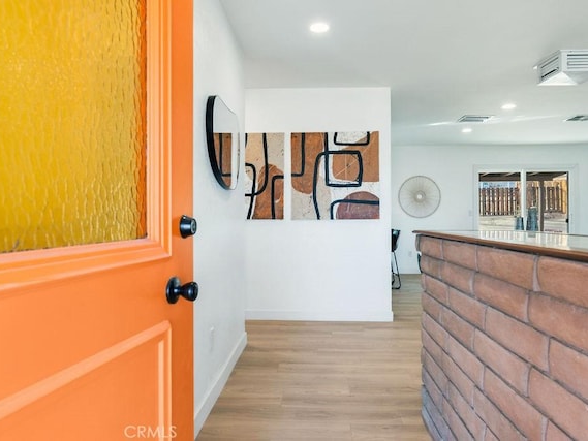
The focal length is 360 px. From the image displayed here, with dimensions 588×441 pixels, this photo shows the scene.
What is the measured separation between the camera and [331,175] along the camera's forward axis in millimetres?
3768

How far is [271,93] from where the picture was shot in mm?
3834

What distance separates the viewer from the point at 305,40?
111 inches

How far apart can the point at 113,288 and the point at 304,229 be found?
3.21 m

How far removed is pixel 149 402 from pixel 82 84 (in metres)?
0.65

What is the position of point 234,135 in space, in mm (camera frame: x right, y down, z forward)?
(-427, -606, 2584)

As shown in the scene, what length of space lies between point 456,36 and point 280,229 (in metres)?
2.33

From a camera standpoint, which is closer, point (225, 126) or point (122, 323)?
point (122, 323)

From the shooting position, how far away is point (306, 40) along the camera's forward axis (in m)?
2.82

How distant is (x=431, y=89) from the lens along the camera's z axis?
3876 millimetres

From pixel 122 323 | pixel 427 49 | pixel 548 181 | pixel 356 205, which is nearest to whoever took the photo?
pixel 122 323

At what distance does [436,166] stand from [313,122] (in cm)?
405

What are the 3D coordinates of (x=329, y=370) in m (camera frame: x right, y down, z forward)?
(0.25, 1.05, 2.52)

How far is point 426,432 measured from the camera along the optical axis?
180cm

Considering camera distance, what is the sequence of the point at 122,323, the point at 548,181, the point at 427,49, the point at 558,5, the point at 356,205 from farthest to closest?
the point at 548,181
the point at 356,205
the point at 427,49
the point at 558,5
the point at 122,323

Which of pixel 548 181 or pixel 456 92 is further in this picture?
pixel 548 181

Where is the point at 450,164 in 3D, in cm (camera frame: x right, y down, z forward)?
(304, -109, 695)

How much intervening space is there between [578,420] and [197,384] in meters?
1.63

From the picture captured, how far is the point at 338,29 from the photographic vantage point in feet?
8.68

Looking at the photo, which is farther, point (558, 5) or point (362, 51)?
point (362, 51)

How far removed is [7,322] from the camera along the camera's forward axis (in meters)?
0.46

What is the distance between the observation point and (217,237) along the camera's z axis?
2.23 metres

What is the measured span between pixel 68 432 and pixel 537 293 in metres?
1.00
